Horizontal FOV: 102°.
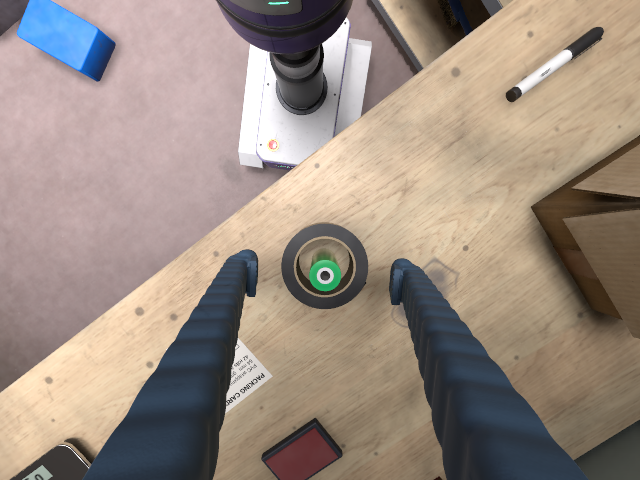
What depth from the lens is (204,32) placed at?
1190 mm

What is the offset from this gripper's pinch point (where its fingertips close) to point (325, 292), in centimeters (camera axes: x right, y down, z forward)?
(0.3, 3.2, 5.7)

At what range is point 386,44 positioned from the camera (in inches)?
47.03

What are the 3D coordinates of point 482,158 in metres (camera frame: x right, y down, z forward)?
(0.234, -0.117, 0.374)

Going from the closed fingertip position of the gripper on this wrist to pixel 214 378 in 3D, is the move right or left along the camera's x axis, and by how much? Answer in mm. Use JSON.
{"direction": "left", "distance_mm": 39}

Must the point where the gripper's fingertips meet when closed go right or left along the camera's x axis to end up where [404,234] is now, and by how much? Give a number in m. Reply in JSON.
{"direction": "right", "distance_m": 0.121}

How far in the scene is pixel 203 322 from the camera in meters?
0.121

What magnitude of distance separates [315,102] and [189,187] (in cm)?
73.2

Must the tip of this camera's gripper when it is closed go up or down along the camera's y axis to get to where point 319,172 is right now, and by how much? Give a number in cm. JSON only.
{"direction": "up", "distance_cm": 13.8}

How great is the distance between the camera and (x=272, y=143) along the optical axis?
1.002m

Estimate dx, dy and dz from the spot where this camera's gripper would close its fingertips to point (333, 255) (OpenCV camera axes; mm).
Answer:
(14, -19, 50)

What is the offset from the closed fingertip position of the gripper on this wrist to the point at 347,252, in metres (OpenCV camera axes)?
(0.037, -0.021, 0.088)

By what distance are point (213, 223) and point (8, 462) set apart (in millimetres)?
967

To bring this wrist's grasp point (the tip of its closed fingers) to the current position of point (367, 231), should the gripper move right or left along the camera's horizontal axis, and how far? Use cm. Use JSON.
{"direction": "right", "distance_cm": 6.6}

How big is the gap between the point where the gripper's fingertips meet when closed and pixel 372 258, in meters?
0.117

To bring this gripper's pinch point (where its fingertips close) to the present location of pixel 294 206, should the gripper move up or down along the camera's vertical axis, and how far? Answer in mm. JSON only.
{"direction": "up", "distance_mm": 89}

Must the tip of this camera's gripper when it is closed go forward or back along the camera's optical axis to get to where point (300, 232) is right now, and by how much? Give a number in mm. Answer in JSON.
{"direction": "forward", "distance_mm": 37}

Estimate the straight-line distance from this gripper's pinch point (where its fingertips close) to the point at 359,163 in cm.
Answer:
17.6

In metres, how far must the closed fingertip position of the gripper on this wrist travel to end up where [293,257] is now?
0.059

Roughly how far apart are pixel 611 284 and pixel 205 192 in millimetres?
1351
